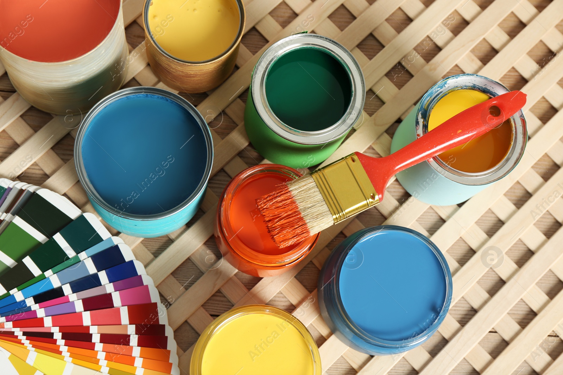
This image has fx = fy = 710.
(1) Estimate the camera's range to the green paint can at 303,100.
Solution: 0.553 m
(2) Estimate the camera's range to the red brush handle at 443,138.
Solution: 0.513 m
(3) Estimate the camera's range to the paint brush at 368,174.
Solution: 0.518 m
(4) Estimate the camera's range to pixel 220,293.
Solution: 0.574 m
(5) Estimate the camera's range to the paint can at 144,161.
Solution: 0.539 m
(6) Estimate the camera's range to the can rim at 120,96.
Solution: 0.538 m
